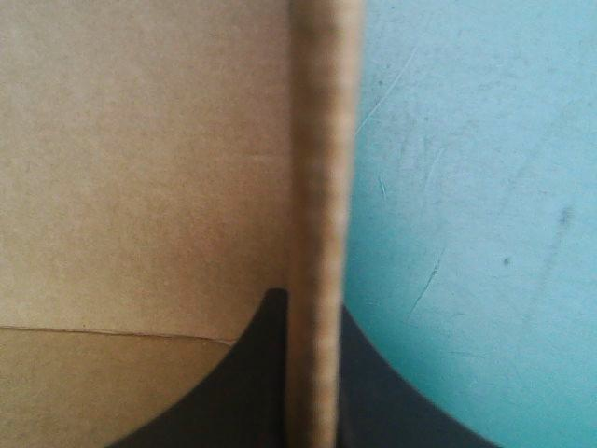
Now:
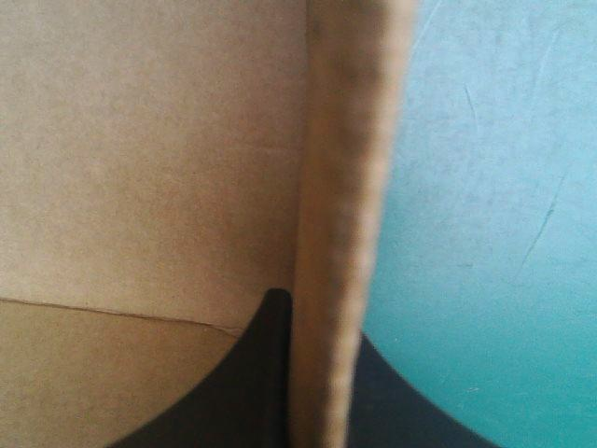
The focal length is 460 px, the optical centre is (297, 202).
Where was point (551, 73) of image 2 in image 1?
[438, 175]
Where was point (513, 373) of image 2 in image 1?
hidden
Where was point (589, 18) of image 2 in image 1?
[465, 142]
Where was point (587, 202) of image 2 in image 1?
[461, 269]
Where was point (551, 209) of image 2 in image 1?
[435, 270]
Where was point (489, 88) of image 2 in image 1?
[395, 180]
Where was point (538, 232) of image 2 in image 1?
[425, 286]
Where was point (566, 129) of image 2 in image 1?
[447, 215]
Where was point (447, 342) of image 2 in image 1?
hidden
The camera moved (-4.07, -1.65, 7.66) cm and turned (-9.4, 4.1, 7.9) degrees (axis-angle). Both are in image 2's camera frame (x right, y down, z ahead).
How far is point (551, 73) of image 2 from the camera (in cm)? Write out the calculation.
Match in image 1: (438, 175)
Lens distortion: small
With the camera's turn undone = (438, 175) rotated by (9.4, -4.1, -7.9) degrees = (396, 82)
Disparity in x = 396 - 551 = -155 px
Pixels from centre = 396 - 297 = 99 px
Depth = (focal length * move right - pixels from centre * move ahead) / disparity = (460 * (-4.07) - 99 * 7.66) / (-155) = (-1872.2 - 758.34) / (-155) = -2630.54 / (-155) = 17.0 cm
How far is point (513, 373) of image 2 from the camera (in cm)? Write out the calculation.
Match in image 1: hidden, so can't triangulate
Depth ≈ 19.6 cm
